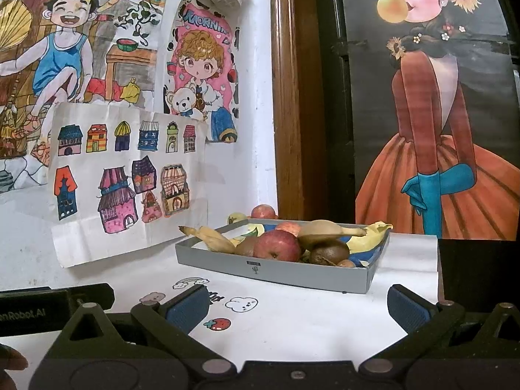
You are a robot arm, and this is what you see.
Pushing the shallow grey tray at (341,279) from its right side in the image, would it travel toward the middle or the edge of the photo? -> The middle.
Which thirds line would the shallow grey tray at (341,279) have to cross the centre of the frame to reach: left or right? -> Left.
